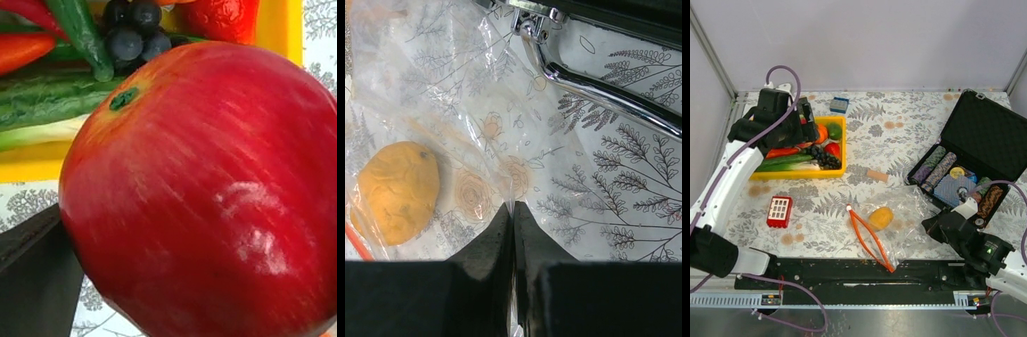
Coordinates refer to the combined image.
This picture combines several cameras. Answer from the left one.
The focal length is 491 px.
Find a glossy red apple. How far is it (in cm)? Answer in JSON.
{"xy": [216, 195], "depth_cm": 9.9}
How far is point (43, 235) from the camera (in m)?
0.110
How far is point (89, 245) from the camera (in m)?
0.110
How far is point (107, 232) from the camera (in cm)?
10.6
